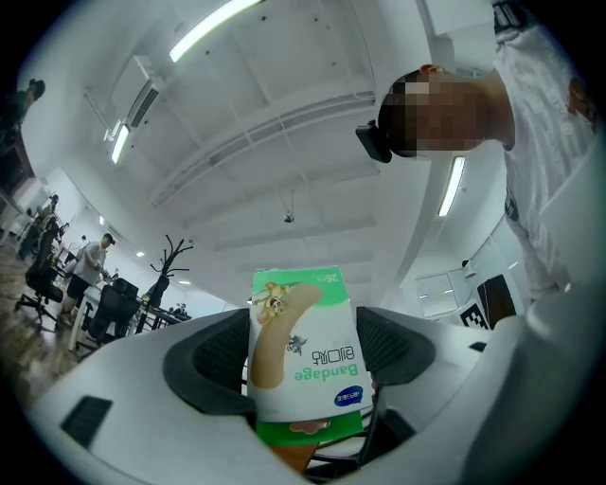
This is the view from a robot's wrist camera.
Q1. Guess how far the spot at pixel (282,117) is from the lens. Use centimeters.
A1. Roughly 120.7 centimeters.

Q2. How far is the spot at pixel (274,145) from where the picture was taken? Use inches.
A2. Roughly 57.9 inches.

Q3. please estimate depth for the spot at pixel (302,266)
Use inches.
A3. Roughly 131.0 inches.

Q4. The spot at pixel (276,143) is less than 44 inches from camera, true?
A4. No.

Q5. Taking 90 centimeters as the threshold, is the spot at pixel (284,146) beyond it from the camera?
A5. Yes.

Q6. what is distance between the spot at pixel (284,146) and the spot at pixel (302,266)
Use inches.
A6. Roughly 99.1 inches.

